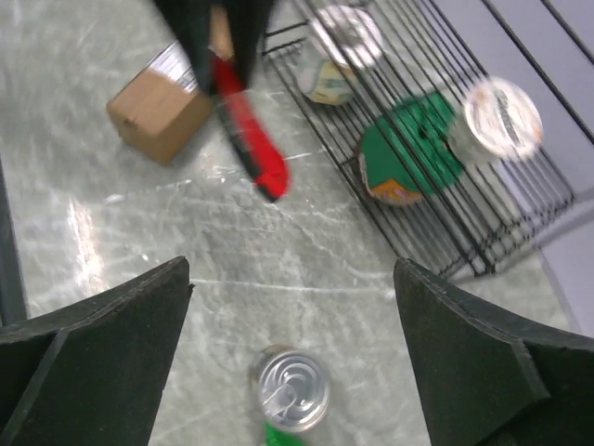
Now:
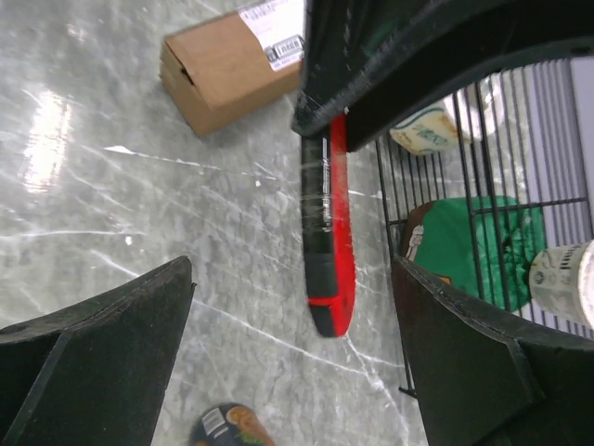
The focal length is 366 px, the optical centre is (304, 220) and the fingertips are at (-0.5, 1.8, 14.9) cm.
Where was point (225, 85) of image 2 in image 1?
[158, 116]
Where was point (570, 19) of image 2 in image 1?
out of view
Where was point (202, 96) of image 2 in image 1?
[146, 130]
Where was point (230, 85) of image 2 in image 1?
[162, 115]
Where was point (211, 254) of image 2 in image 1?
[208, 243]
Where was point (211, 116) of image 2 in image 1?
[160, 143]
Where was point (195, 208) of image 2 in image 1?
[183, 216]
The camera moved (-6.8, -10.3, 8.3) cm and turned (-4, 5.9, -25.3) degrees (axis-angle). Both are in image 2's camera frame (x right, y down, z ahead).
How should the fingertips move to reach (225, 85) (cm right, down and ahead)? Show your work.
In image 1: (158, 116)
Lens distortion: small
Without the rotation = (158, 116) rotated by (4, -5.9, 25.3) degrees = (178, 18)
Parallax in y = 18 - 85 = -67 px
Pixels from centre = 18 - 220 = -202 px
Depth = (focal length × move down - pixels from centre × move ahead) / parallax = (366 × (-10.3) - (-202) × 8.3) / (-67) = (-3769.8 - (-1676.6)) / (-67) = -2093.2 / (-67) = 31.2 cm
Right of the camera = (x - centre x) × depth / focal length = (225 - 304) × 31.2 / 366 = -6.7 cm
Down from the camera = (y - centre y) × depth / focal length = (85 - 220) × 31.2 / 366 = -11.5 cm
Offset = (right, down, depth) - fingertips = (-6.7, -11.5, 31.2) - (-0.5, 1.8, 14.9) = (-6.2, -13.3, 16.3) cm
Between the fingers? no
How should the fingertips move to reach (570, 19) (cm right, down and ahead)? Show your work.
In image 1: out of view, so can't triangulate
Depth ≈ 13.6 cm
Right of the camera ≈ 10.0 cm
Down from the camera ≈ -7.6 cm
Offset = (right, down, depth) - fingertips = (10.0, -7.6, 13.6) - (-0.5, 1.8, 14.9) = (10.5, -9.4, -1.3) cm
Between the fingers? no
